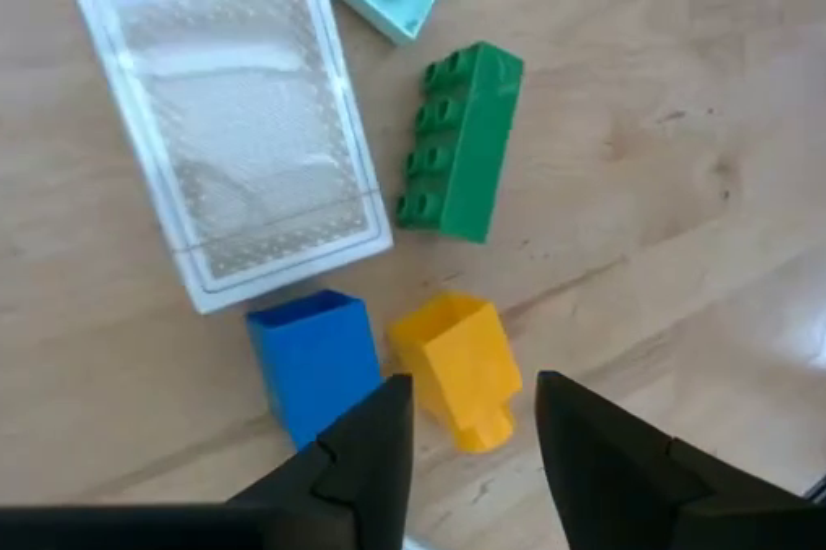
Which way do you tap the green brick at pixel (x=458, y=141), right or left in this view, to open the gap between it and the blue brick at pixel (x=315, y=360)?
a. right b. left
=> a
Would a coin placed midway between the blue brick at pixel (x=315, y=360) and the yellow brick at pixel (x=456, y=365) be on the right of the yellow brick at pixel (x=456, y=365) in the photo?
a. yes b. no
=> b
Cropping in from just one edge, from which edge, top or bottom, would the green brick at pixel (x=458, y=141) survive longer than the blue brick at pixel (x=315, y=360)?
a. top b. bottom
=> b
